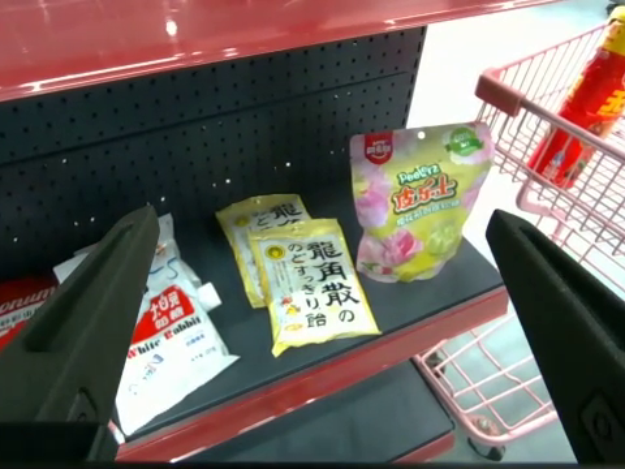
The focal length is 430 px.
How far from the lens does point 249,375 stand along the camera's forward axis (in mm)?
481

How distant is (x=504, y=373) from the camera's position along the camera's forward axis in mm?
1027

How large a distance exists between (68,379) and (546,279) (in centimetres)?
10.3

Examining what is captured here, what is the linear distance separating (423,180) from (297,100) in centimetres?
22.3

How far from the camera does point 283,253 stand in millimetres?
578

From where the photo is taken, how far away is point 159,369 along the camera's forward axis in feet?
1.497

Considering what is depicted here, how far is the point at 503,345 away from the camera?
1099 millimetres

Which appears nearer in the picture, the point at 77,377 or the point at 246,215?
the point at 77,377

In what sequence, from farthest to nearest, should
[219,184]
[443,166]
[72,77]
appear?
[219,184], [443,166], [72,77]

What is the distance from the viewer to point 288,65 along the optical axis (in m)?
0.575

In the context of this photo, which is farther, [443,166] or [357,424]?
[357,424]

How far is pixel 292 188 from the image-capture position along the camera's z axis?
0.701m

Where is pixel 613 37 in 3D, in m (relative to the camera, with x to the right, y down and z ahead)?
(0.328, -0.215, 0.483)

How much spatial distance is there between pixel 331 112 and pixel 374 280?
261 millimetres

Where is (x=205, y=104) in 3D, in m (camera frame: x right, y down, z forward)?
(-0.141, -0.169, 0.555)

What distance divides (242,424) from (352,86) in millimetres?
483

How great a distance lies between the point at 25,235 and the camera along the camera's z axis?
542 millimetres

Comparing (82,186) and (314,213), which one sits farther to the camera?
(314,213)

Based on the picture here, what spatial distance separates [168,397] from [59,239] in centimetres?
28.2

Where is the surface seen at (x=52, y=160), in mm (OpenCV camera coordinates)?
(-317, -90, 507)

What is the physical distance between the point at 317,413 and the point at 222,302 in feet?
1.399

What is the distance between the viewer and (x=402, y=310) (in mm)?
554

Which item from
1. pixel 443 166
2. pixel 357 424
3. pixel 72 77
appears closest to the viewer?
pixel 72 77
